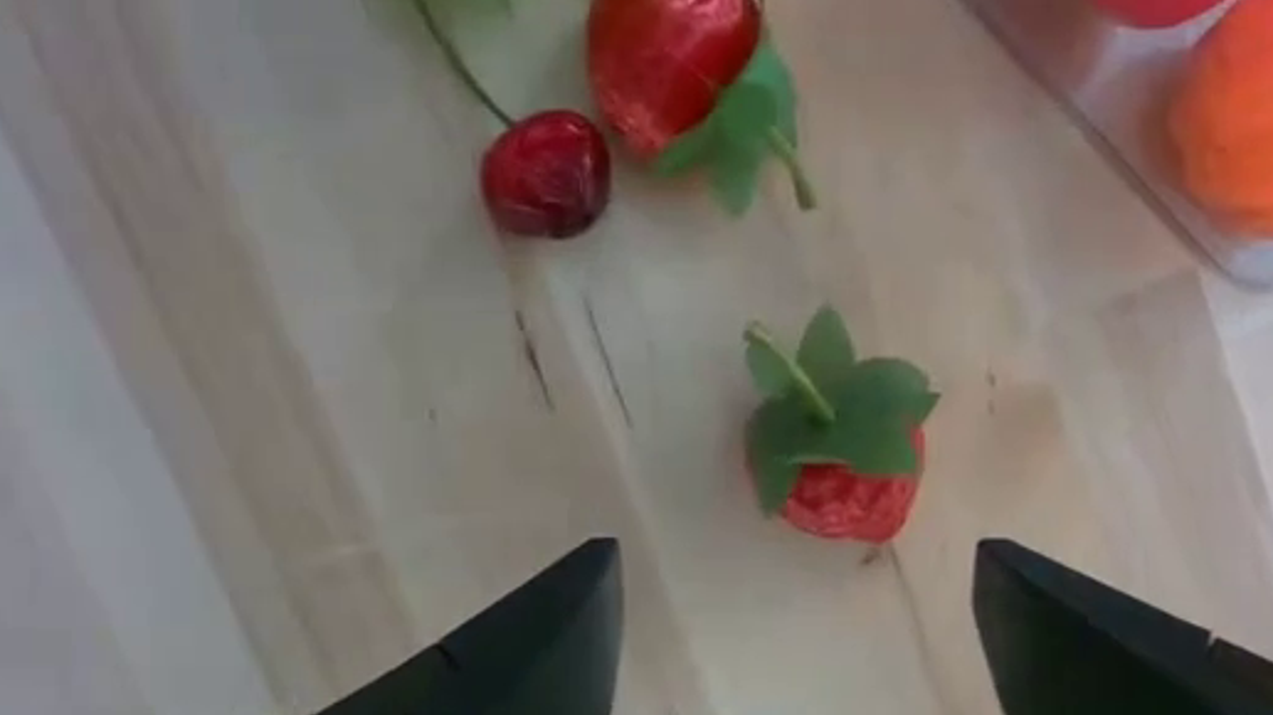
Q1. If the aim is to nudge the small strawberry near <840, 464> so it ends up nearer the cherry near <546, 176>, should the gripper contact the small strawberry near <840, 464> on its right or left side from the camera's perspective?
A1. right

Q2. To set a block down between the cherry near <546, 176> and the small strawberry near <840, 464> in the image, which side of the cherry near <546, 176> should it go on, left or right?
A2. right

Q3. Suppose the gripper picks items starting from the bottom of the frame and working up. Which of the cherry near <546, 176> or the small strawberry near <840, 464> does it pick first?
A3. the small strawberry

